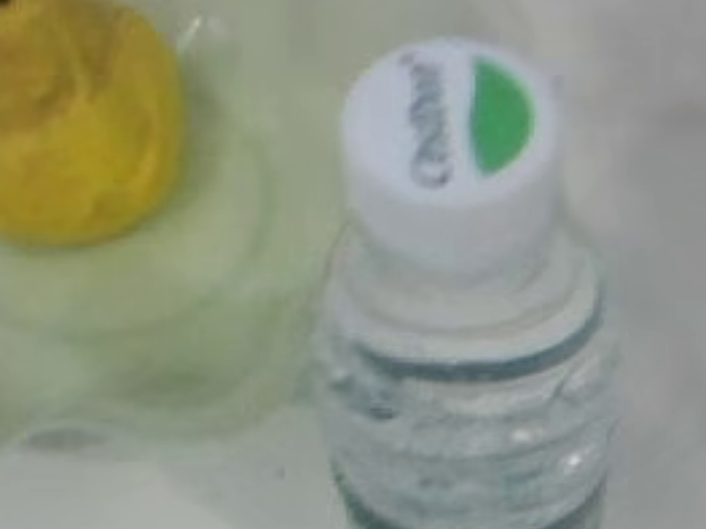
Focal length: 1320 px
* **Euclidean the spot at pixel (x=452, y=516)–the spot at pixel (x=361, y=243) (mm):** 65
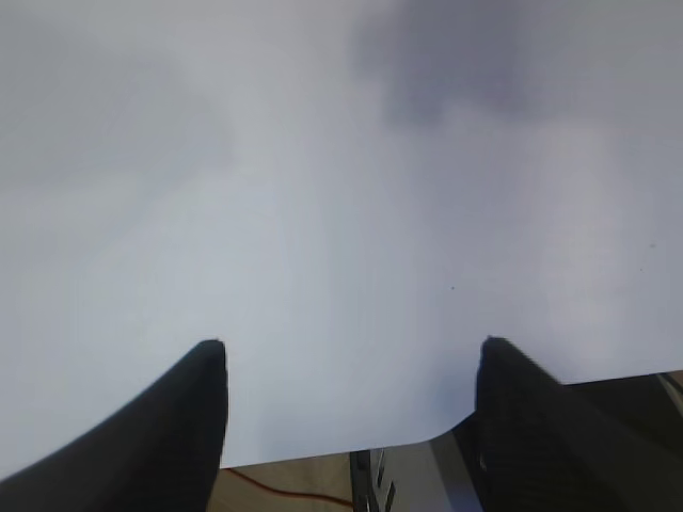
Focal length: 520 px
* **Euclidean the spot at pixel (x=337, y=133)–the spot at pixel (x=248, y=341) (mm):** 120
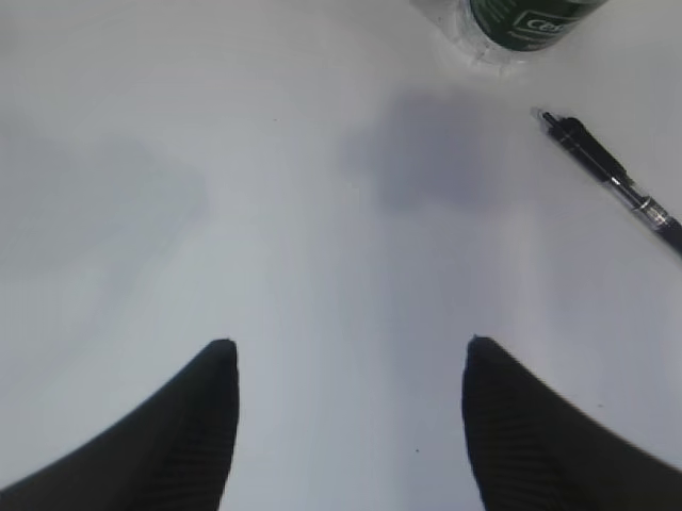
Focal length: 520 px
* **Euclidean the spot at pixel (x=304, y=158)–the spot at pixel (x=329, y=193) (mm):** 24
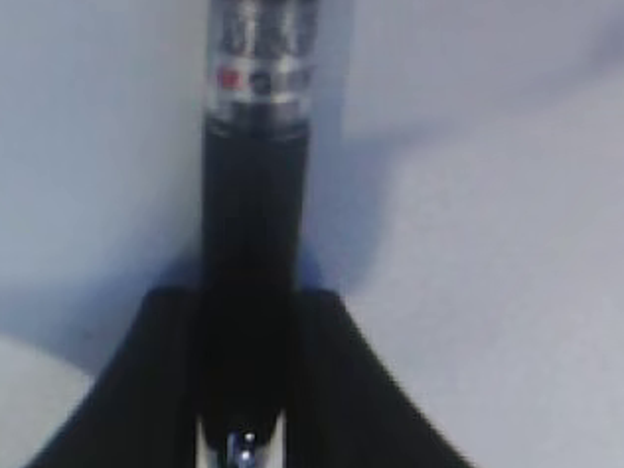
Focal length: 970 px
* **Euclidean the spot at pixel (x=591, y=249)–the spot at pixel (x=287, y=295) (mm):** 39
